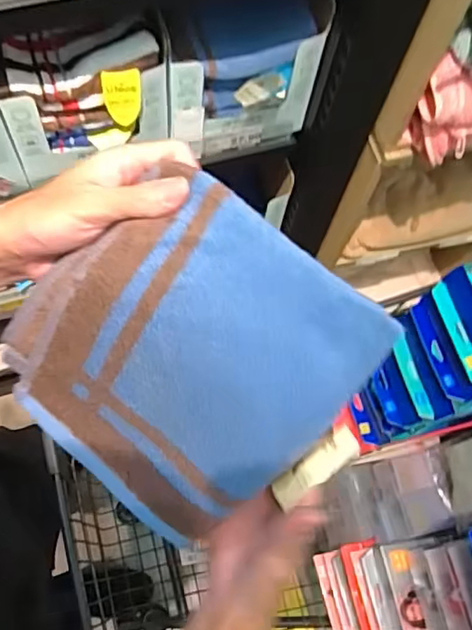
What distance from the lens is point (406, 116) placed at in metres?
0.830

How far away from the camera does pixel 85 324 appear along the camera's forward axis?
0.308 m

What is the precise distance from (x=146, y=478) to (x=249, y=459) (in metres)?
0.071

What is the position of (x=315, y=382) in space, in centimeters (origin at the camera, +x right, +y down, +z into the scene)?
(4.1, 3.9, 29.7)

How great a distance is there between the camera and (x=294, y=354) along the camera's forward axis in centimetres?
29.7

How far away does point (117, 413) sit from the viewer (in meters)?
0.326

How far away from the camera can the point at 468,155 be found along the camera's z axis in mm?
1171

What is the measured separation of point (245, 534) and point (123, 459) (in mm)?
95

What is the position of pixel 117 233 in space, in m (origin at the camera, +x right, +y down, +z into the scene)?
(-0.069, -0.043, 0.323)

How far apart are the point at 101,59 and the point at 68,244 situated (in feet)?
1.436

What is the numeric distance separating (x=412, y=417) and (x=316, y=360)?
1.392 ft

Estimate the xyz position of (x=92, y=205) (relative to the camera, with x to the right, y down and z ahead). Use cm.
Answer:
(-8.2, -5.7, 31.8)

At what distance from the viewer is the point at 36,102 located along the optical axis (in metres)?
0.675

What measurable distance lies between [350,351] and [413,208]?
90.2 centimetres

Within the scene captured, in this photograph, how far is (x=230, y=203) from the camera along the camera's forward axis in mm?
317

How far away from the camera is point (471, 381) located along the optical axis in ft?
1.979

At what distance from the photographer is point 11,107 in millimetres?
668

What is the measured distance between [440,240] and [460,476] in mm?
599
